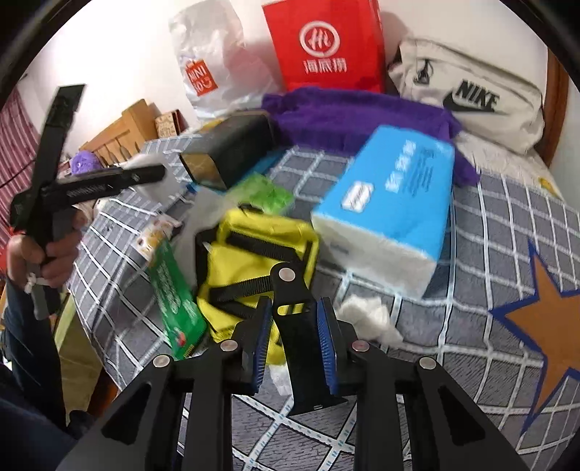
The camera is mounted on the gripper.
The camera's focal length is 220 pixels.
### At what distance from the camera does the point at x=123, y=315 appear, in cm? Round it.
Roughly 18 centimetres from the viewpoint.

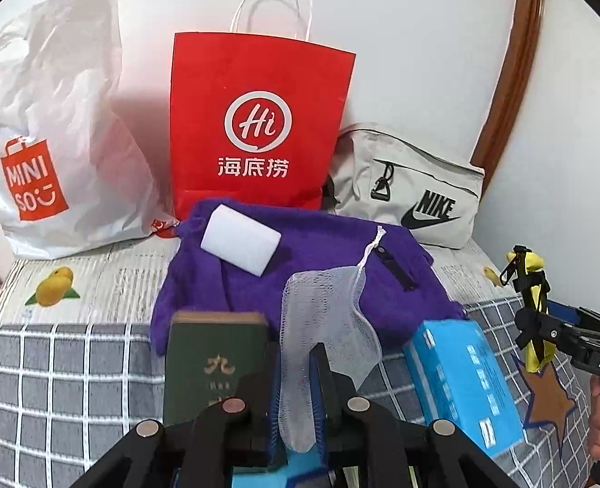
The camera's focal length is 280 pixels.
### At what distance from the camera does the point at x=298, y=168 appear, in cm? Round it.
Roughly 39 centimetres from the viewpoint.

